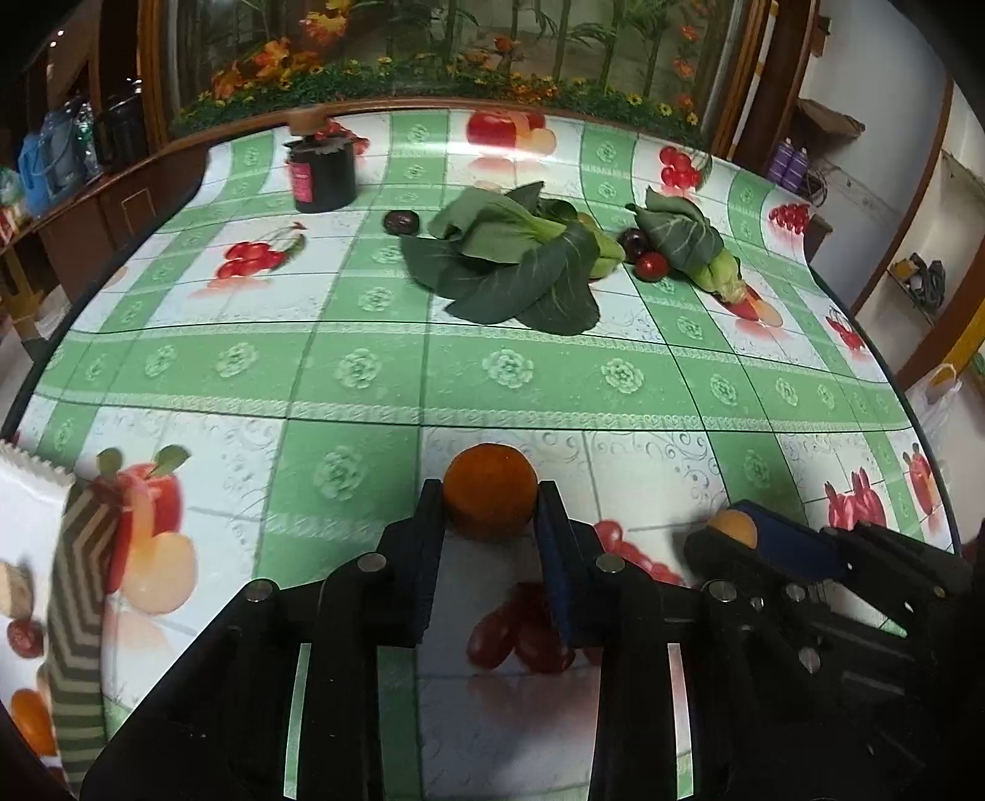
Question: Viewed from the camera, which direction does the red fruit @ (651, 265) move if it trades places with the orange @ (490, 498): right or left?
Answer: Left

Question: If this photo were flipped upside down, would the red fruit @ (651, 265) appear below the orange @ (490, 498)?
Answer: Yes

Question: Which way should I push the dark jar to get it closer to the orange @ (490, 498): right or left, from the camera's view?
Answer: Right

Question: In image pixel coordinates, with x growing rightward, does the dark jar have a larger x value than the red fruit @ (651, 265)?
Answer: No

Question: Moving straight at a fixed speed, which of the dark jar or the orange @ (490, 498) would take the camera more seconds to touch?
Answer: The dark jar

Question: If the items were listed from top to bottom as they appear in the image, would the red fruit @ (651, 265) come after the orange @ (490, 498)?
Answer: No

